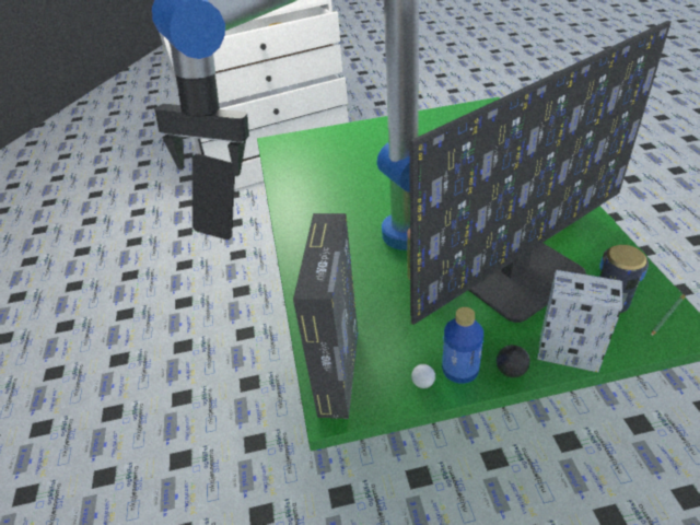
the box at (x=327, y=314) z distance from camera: 76 cm.
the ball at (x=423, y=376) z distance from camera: 95 cm.
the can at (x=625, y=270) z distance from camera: 98 cm.
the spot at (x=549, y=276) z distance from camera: 113 cm.
